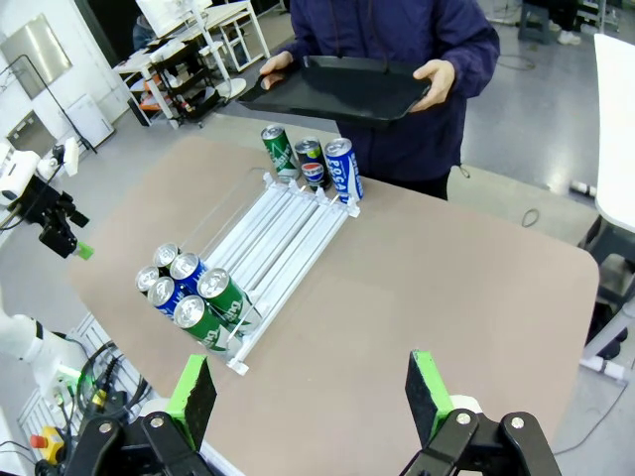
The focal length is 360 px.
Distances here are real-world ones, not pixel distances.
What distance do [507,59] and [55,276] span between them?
418.3cm

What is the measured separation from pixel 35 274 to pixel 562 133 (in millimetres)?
4189

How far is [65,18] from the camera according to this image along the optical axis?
2.64 meters

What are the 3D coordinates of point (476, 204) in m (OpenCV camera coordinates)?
(0.832, -0.211, 1.755)

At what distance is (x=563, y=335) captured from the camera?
0.46 metres

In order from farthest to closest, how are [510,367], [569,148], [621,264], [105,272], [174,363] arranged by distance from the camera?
[569,148] → [621,264] → [105,272] → [174,363] → [510,367]

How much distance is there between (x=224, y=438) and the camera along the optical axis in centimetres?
49.8

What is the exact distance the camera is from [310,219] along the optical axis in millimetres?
716

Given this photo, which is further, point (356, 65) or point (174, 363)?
point (356, 65)

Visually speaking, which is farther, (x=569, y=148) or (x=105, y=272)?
(x=569, y=148)

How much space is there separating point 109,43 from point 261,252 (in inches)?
159.83

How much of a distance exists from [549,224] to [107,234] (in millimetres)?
1894

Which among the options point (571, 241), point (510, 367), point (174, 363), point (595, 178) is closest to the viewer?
point (510, 367)

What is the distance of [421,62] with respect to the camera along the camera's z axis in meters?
0.64

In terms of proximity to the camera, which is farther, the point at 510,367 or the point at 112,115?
the point at 112,115

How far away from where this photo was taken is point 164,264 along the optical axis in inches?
22.75

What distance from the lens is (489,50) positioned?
581 mm

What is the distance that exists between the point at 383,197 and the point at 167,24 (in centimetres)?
300.6

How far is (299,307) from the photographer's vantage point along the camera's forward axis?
1.999 feet

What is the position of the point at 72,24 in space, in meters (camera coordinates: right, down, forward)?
(-2.710, -2.440, 2.749)

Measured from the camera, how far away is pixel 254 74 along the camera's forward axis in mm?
3222

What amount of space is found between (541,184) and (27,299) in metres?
3.76

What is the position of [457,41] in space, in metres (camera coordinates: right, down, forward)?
(0.272, -0.397, 0.585)
